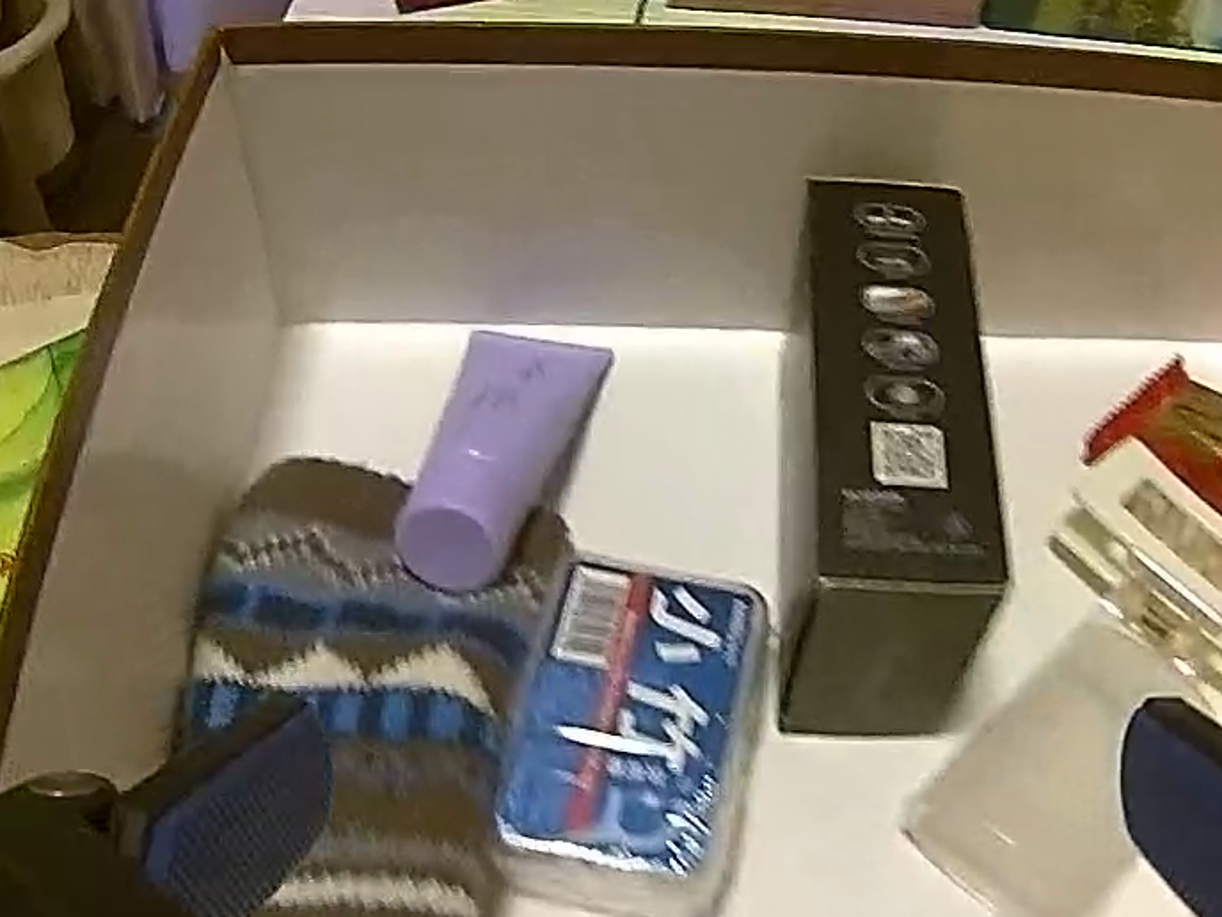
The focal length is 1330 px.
1. If the red candy located at (1214, 443) is tapped gently on its right side as the camera sees it, so it shifts a bit, are the purple tube and the red candy located at (1214, 443) closer together or further apart afterwards?
Closer together
2. If the image were flipped only top to bottom, which side of the blue tissue pack would the striped knitted sock located at (338, 665) be on, left or right?
Left
3. After turning this image a quarter turn clockwise, is the blue tissue pack below or above the striped knitted sock located at (338, 665)?
Below
4. With sorted(objs, key=lambda o: -o.x), would the red candy located at (1214, 443) appear after or before a detection at the image's centre column?
Before
